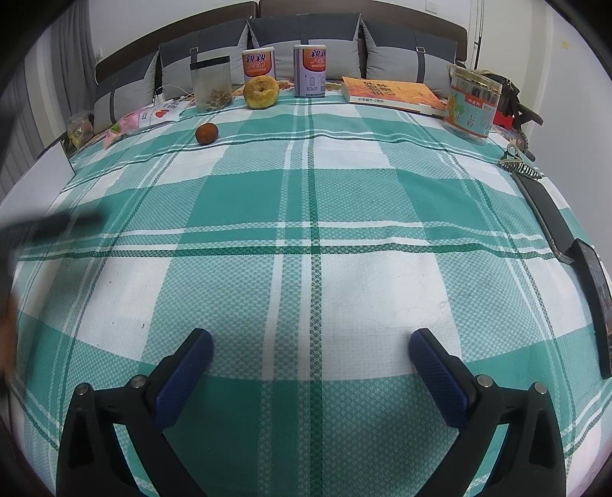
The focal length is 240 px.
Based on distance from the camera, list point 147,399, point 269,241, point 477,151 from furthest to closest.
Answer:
point 477,151 → point 269,241 → point 147,399

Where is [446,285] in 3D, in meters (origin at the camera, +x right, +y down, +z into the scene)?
(0.085, 0.014, 0.128)

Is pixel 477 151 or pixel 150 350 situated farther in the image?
pixel 477 151

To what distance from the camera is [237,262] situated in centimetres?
14.2

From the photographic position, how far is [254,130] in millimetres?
279

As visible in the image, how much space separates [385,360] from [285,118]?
1.117 feet

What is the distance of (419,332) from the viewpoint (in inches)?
3.94

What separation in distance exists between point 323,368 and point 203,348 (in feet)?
0.187

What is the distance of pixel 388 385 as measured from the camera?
97 millimetres

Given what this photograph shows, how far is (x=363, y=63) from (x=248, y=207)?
4.277 ft

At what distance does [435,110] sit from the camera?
341mm

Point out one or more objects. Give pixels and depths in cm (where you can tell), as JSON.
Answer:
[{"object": "dark strap", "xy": [543, 206]}, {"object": "small brown fruit", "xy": [206, 133], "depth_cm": 25.0}, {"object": "checked bedspread", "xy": [306, 213], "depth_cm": 16.8}, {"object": "clear pouch", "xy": [212, 83]}, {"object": "larger yellow fruit", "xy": [261, 92], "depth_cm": 32.2}, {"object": "labelled jar", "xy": [474, 103], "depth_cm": 24.0}]

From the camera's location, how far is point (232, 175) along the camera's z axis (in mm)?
205

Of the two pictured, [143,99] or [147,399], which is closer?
[147,399]

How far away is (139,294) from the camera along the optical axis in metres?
0.127

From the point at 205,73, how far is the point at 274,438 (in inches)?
21.28

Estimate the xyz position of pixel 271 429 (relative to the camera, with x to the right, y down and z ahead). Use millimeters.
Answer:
(-17, 74, 85)

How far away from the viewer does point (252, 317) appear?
120mm
